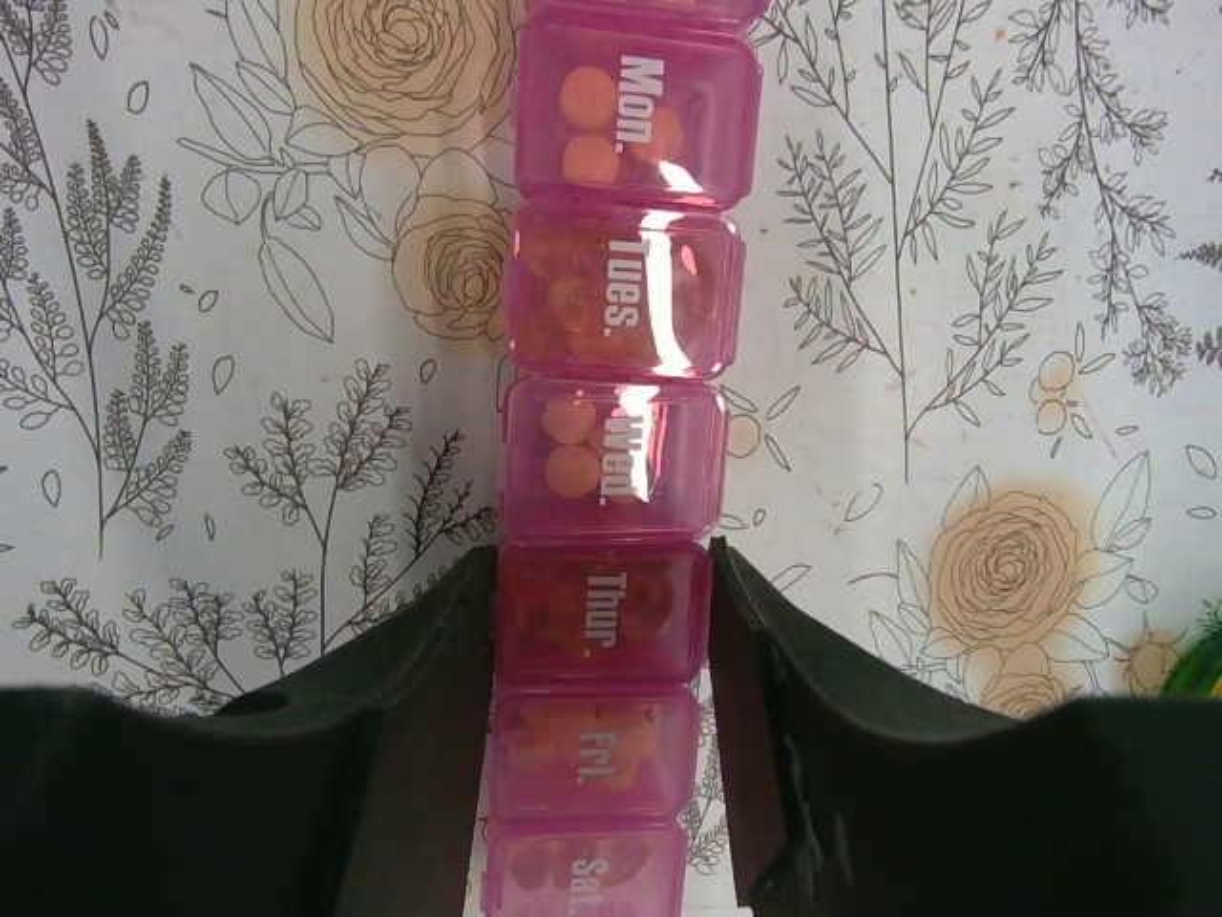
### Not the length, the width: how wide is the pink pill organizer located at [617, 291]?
~1.1in.

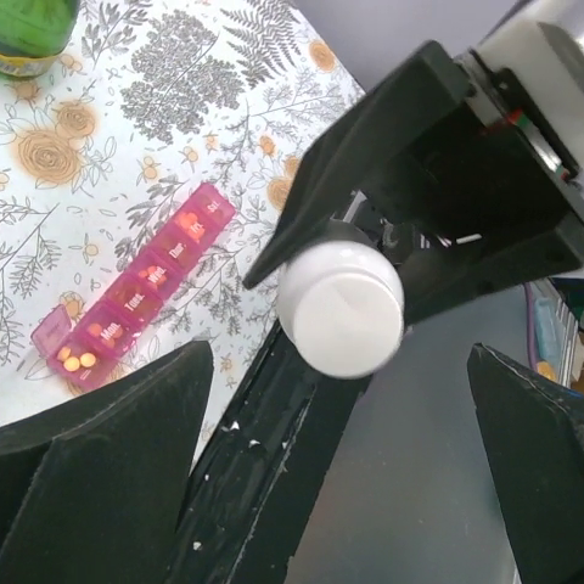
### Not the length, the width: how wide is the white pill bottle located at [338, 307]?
~2.0in.

